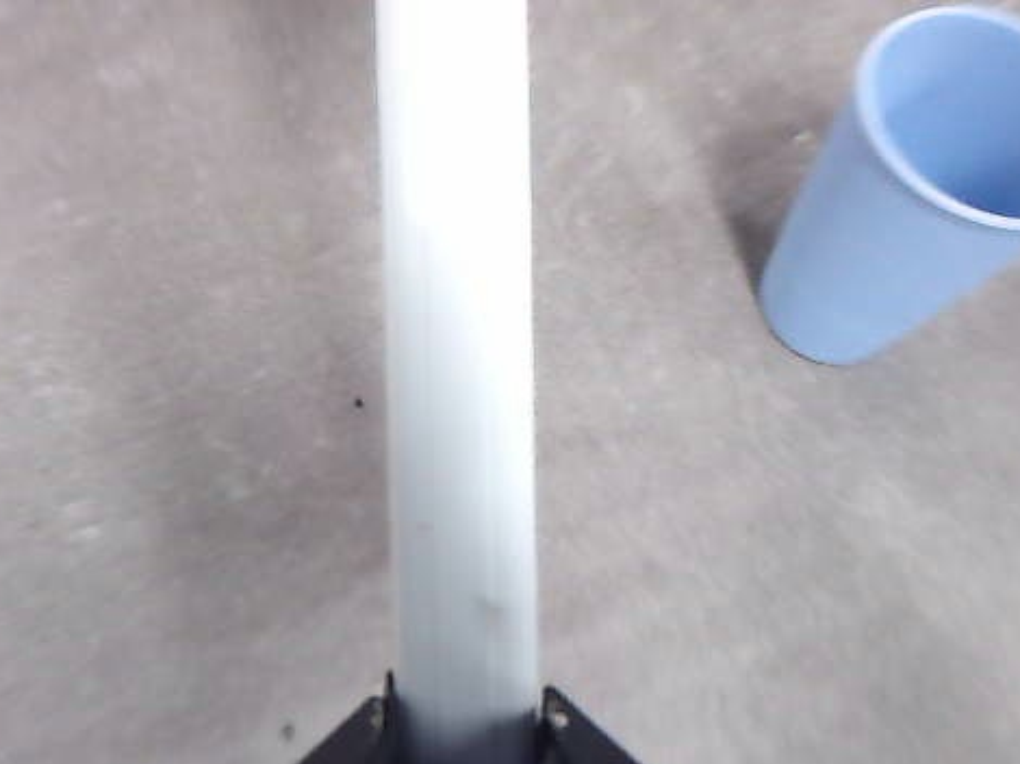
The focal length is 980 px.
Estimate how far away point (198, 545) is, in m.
0.334
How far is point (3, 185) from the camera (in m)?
0.375
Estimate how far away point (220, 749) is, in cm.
31.2
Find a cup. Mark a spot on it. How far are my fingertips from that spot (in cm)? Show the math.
Where the fingertips would meet: pixel (467, 721), depth: about 13.3 cm
Cup: pixel (975, 142), depth: about 34.1 cm
Forward = object depth - fingertip depth = 34.1 - 13.3 = 20.8 cm
Right of the fingertips: about 17.5 cm
Down from the fingertips: about -15.8 cm
Straight-line distance = sqrt(forward^2 + right^2 + down^2) = sqrt(20.8^2 + 17.5^2 + (-15.8)^2) = 31.4 cm
